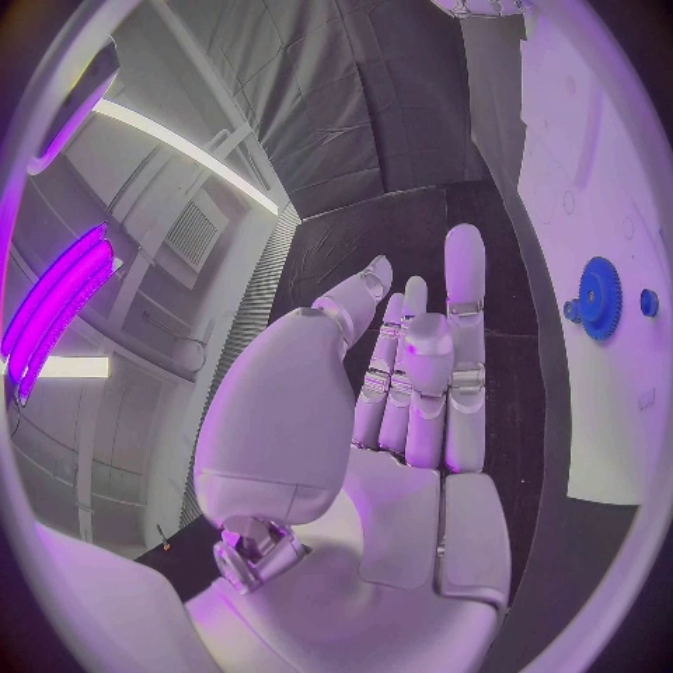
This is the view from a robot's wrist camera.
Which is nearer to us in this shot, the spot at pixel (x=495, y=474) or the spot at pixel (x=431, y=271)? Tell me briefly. Looks like the spot at pixel (x=495, y=474).
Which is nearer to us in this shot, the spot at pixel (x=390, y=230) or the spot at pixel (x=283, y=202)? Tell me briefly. Looks like the spot at pixel (x=390, y=230).
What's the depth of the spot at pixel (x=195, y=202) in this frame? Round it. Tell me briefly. Roughly 1.4m.
